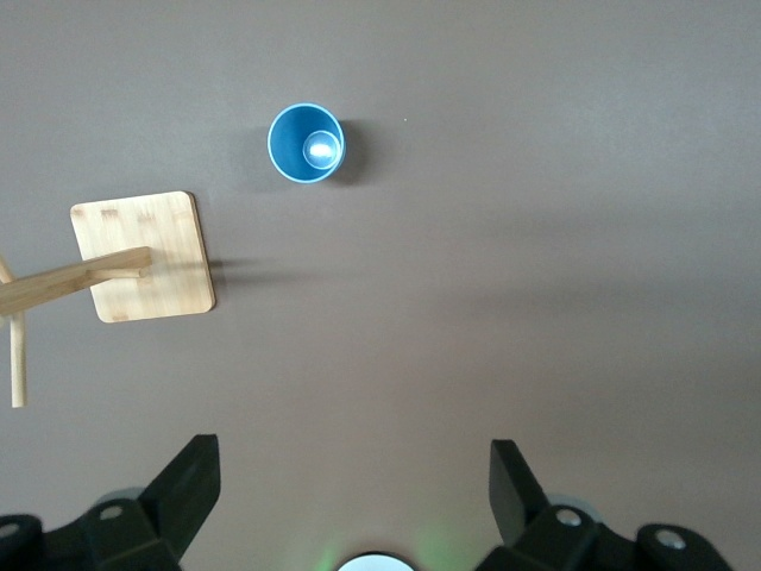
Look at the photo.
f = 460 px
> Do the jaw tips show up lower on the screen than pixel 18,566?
No.
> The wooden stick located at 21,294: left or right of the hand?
Confirmed: left.
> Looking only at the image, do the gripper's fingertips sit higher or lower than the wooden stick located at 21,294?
The gripper's fingertips are lower in the image.
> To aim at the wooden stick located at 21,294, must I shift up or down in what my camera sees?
Go up.
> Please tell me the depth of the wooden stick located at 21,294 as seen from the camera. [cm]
38.6 cm or so.
